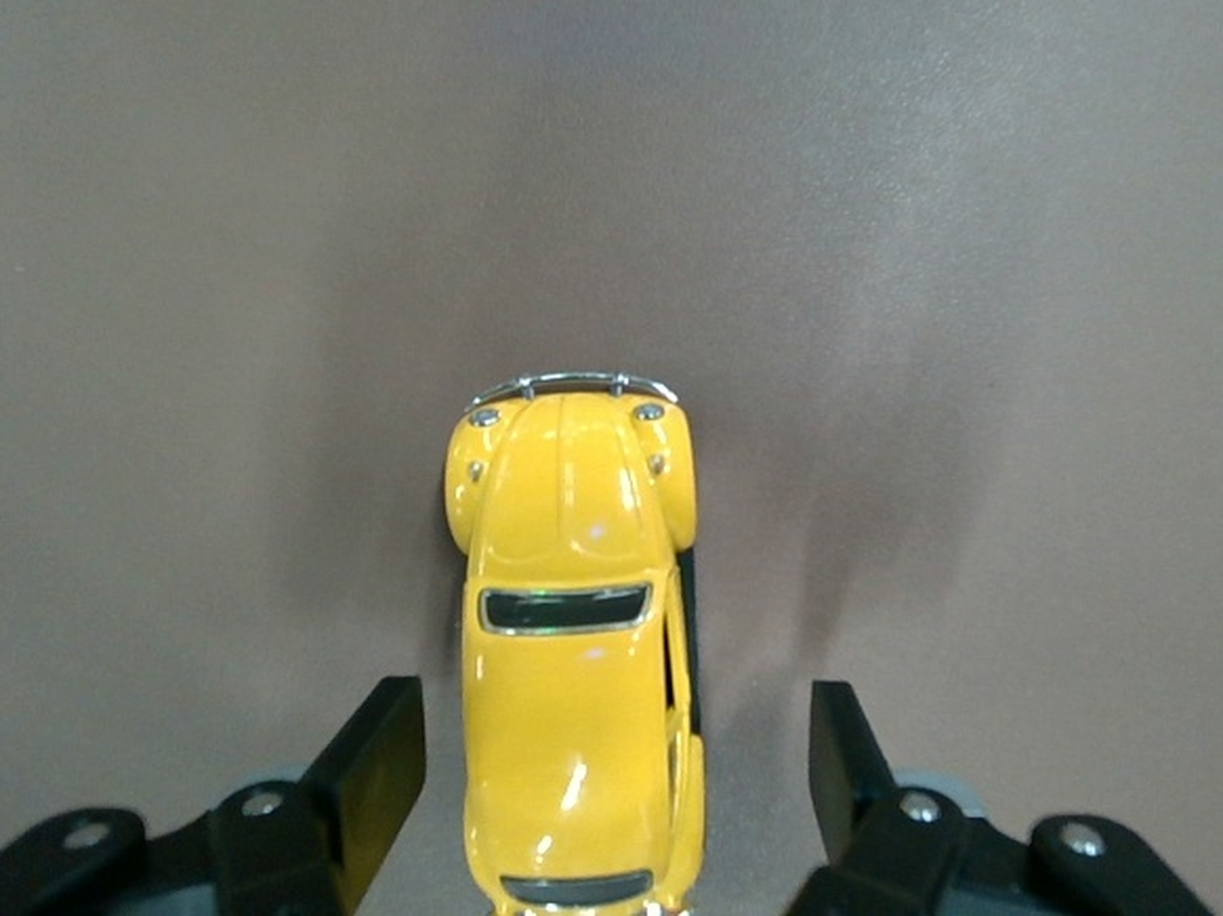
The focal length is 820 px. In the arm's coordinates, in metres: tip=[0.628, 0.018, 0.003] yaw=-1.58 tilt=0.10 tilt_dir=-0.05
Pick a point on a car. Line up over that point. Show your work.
Car: pixel (572, 643)
Where the gripper would land: (624, 711)
Offset right in the image ≈ -0.007 m
Offset up in the image ≈ 0.021 m
Image right, in the arm's axes = (cos(yaw), sin(yaw)) = (cos(-1.58), sin(-1.58)) = (-0.009, -1.000)
Image up, in the arm's axes = (-sin(yaw), cos(yaw)) = (1.000, -0.009)
Move = offset right × image right + offset up × image up = -0.007 × (-0.009, -1.000) + 0.021 × (1.000, -0.009) = (0.021, 0.007) m
New position = tip + move = (0.628, 0.018) + (0.021, 0.007) = (0.649, 0.025) m
Length of the move = √(0.021² + 0.007²) = 0.022 m
Already lined up (within 0.02 m)? 0.022 ≥ 0.02, so no
